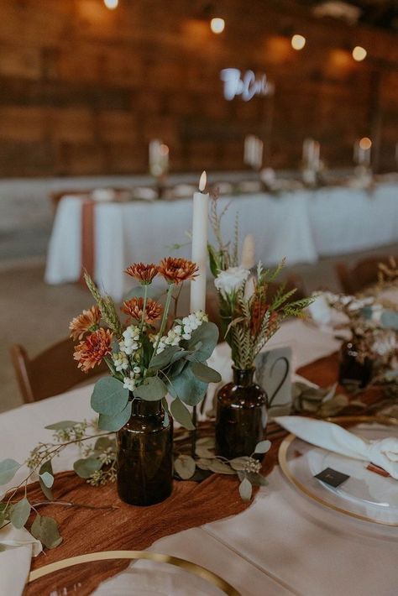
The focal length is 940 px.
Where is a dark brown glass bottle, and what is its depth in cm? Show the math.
Position in the image: (145, 455)
Opposite edges: (143, 504), (149, 401)
Apparent span = √((149 - 143)² + (504 - 401)²) = 103 px
True span ≈ 15.3 cm
Depth = focal length × true span / apparent span = 940 × 15.3 / 103 = 139.6 cm
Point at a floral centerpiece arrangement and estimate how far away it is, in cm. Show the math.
Position in the image: (246, 335)
Opposite edges: (216, 199), (243, 453)
Apparent span = √((243 - 216)² + (453 - 199)²) = 255 px
True span ≈ 40.8 cm
Depth = focal length × true span / apparent span = 940 × 40.8 / 255 = 150.4 cm
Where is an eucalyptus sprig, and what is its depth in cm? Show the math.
Position in the image: (225, 465)
Opposite edges: (176, 458), (265, 478)
Apparent span = √((265 - 176)² + (478 - 458)²) = 91 px
True span ≈ 14.4 cm
Depth = focal length × true span / apparent span = 940 × 14.4 / 91 = 148.7 cm
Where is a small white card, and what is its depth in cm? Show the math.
Position in the image: (275, 379)
Opposite edges: (273, 349), (280, 415)
Apparent span = √((280 - 273)² + (415 - 349)²) = 66 px
True span ≈ 11.8 cm
Depth = focal length × true span / apparent span = 940 × 11.8 / 66 = 168.1 cm
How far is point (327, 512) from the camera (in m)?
1.410
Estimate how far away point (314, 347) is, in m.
2.186
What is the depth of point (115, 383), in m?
1.346
